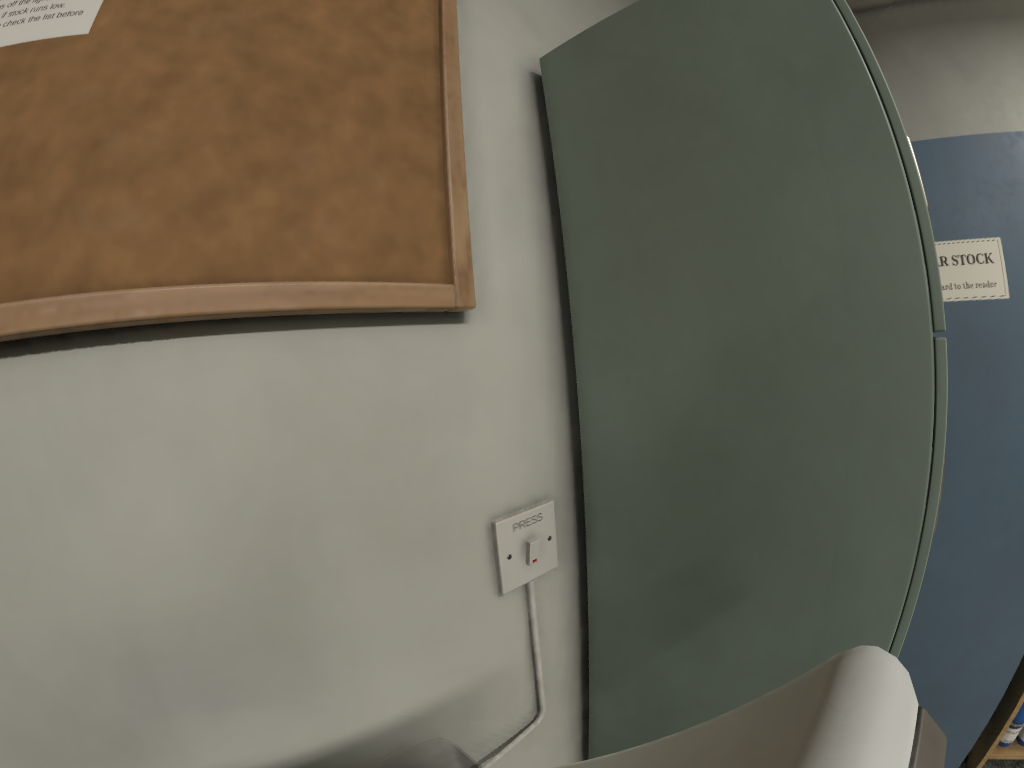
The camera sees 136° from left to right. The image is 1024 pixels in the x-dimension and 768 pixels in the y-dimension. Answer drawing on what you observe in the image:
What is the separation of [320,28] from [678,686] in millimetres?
785

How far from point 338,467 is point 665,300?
12.72 inches

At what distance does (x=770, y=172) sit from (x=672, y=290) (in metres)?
0.144

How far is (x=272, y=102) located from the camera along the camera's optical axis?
256 millimetres

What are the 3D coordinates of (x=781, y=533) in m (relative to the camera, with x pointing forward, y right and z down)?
(0.310, 0.236, 0.131)

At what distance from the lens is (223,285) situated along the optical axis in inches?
9.46

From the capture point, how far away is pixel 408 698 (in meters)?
0.341

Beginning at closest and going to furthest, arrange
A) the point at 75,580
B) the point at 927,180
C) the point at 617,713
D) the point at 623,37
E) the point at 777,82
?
the point at 75,580 < the point at 777,82 < the point at 623,37 < the point at 617,713 < the point at 927,180

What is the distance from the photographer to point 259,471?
10.80 inches

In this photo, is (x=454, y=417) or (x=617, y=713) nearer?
(x=454, y=417)

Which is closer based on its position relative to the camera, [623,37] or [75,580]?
[75,580]

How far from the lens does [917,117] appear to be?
68.7 cm

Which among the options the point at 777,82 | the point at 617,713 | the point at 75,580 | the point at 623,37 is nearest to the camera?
the point at 75,580

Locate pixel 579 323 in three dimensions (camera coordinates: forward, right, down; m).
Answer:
(0.463, 0.074, -0.066)

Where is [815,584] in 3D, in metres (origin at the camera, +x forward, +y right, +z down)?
(0.282, 0.266, 0.176)

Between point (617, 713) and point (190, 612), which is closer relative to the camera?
point (190, 612)

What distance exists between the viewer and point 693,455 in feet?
1.229

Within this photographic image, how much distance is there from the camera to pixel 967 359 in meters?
0.498

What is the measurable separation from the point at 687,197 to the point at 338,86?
1.086 feet

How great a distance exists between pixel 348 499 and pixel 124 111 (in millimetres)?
360

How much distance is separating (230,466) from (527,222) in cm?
38.2

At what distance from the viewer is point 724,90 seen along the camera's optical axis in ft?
0.971

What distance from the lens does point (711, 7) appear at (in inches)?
10.89
